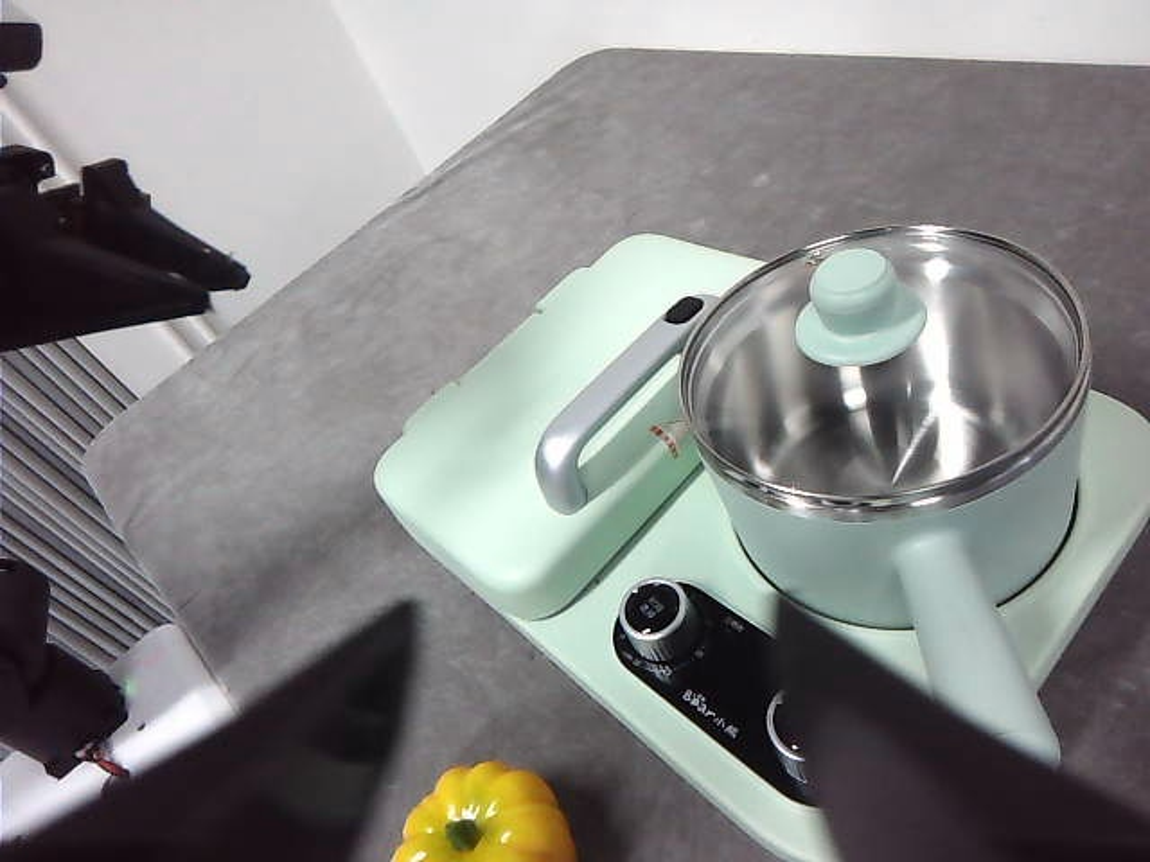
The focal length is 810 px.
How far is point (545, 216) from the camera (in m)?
0.81
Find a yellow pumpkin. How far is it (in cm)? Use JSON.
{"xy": [489, 812], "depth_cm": 35.6}
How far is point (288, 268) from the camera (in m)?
1.59
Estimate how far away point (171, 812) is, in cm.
7.0
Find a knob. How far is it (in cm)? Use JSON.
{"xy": [660, 620], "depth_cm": 36.5}
